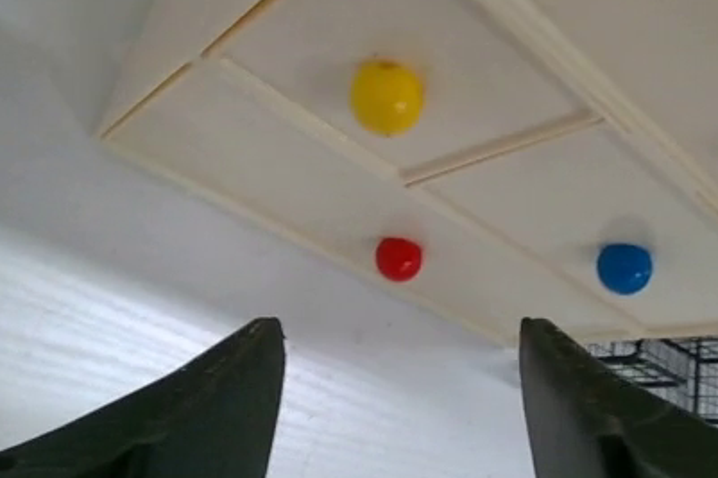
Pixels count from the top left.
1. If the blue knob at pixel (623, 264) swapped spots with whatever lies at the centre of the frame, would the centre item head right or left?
Right
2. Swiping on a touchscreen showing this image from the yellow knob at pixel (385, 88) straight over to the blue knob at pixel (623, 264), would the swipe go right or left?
Right
